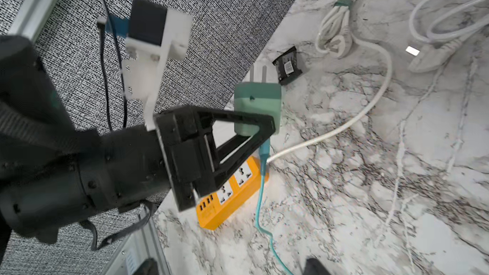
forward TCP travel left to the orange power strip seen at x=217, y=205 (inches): 11.4
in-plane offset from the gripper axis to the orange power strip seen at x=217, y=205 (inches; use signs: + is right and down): (-1.2, 8.7)
